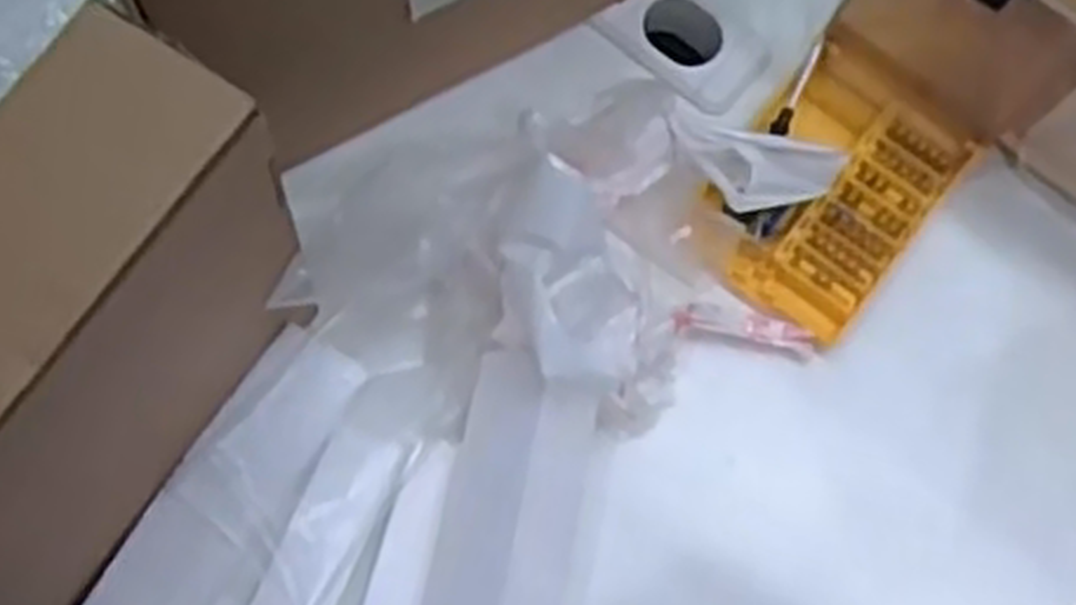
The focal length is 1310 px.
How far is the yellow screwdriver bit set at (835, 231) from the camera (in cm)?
73.3
